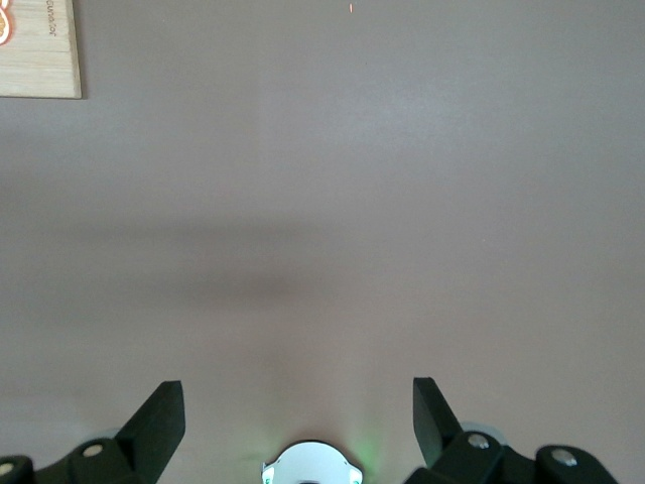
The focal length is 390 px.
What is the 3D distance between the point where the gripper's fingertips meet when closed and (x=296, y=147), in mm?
498

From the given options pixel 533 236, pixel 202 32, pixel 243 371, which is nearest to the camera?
pixel 202 32

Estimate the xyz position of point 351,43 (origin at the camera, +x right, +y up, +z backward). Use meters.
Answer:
(0.039, 0.298, -0.578)

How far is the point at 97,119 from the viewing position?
2.002ft

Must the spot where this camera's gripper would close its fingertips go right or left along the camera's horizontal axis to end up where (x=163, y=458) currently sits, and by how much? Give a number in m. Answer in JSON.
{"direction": "left", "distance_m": 0.044}

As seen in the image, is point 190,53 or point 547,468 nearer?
point 547,468

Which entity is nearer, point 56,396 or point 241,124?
point 241,124

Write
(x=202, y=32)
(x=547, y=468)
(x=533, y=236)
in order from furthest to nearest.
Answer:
(x=533, y=236) > (x=202, y=32) > (x=547, y=468)

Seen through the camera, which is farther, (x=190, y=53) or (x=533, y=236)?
(x=533, y=236)

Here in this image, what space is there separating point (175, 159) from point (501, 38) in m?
0.530

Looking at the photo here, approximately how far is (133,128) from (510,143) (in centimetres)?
59.3

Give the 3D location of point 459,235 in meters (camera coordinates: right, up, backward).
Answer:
(0.220, 0.013, -0.639)

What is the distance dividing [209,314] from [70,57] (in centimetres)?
45.4

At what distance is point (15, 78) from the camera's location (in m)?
0.594

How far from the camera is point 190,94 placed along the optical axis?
59.9 cm

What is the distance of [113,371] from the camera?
708mm

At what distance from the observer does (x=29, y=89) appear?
0.598 meters

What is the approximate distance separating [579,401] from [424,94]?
61.2cm

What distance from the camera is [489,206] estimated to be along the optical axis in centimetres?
62.7

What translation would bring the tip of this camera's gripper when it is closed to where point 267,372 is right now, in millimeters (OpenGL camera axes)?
(-93, -173, -538)

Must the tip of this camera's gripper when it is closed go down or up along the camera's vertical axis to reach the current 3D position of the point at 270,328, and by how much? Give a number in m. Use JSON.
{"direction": "down", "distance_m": 0.088}

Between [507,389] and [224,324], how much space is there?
20.51 inches

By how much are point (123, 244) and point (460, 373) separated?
0.627m

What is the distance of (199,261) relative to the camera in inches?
25.92

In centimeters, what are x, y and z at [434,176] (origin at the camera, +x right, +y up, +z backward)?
(17.5, 10.6, -61.9)

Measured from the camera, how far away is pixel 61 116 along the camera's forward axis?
610 mm

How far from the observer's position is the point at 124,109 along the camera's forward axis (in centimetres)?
60.6
